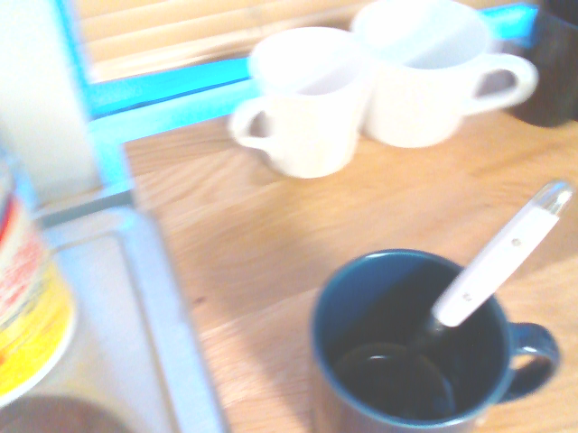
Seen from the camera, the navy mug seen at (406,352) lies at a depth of 29.2 cm.
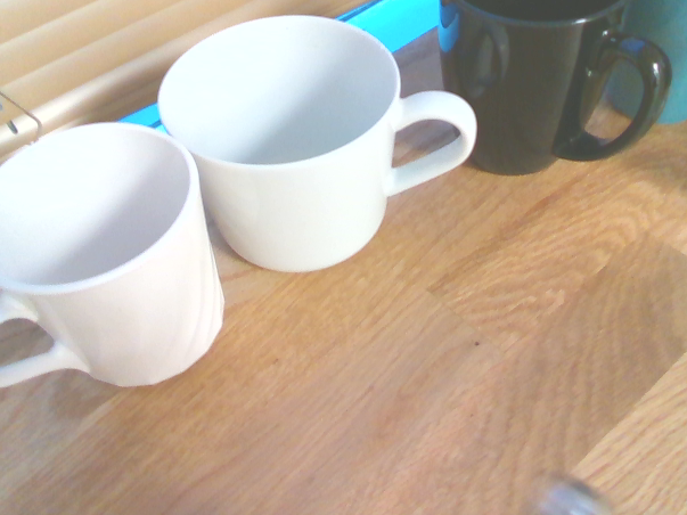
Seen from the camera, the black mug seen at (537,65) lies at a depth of 29.4 cm.
